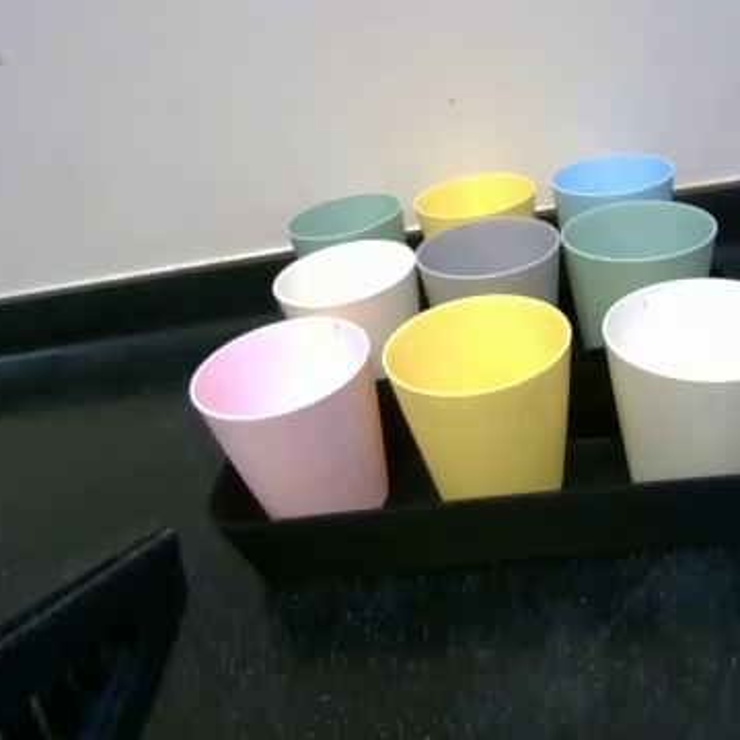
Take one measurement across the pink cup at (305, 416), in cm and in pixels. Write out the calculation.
True size ≈ 6.9 cm
Opposite edges: (213, 429), (376, 407)
Size in pixels = √((376 − 213)² + (429 − 407)²) = 164 px
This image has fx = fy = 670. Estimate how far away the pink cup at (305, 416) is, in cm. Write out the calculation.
Distance = focal length × true size ÷ size in pixels = 670 × 6.9 ÷ 164 = 28.2 cm
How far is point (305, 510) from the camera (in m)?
0.295
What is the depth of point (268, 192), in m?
0.491
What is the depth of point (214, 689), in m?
0.258
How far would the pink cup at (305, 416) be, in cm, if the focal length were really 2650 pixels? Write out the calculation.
Distance = focal length × true size ÷ size in pixels = 2650 × 6.9 ÷ 164 = 111.5 cm
